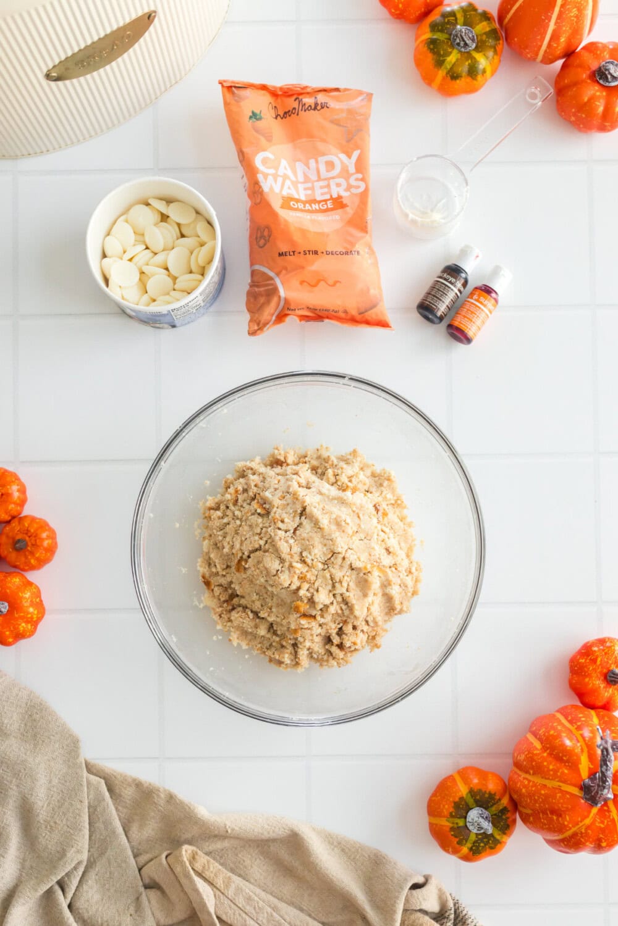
Question: Is the breadth of the glass mixing bowl at 307,428 smaller than 10 cm?
[A] Yes [B] No
Answer: [B]

Question: Give your best guess for how wide the orange decorative pumpkin at 471,814 is.
[A] 6 cm [B] 3 cm
Answer: [A]

Question: Is the plastic tub of white wafers at 173,301 small enough across to fit a 5 cm opening?
[A] No [B] Yes
Answer: [A]

Question: Quick question, how long is the clear plastic measuring spoon at 448,175?
[A] 44 cm [B] 14 cm [C] 25 cm [D] 8 cm
Answer: [B]

Question: Test: the food coloring bottle at 479,305 width greater than 4 cm?
[A] Yes [B] No
Answer: [B]

Question: Could you tell me how far apart the bag of candy melts at 307,203 and the food coloring bottle at 479,305 really are?
[A] 14 cm [B] 21 cm [C] 48 cm [D] 32 cm
Answer: [A]

Question: How much does the food coloring bottle at 479,305 measure along its longest side?
[A] 13 cm [B] 3 cm [C] 1 cm [D] 6 cm
Answer: [D]

Question: Next: overall length of the bag of candy melts at 307,203.
[A] 36 cm [B] 54 cm [C] 24 cm [D] 16 cm
Answer: [D]

